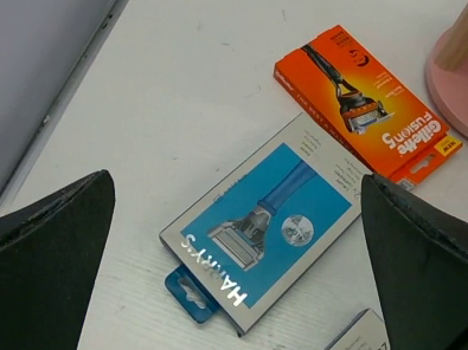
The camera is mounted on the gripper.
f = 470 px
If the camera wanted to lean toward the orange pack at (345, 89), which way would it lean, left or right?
Right
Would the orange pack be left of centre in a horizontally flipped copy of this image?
Yes
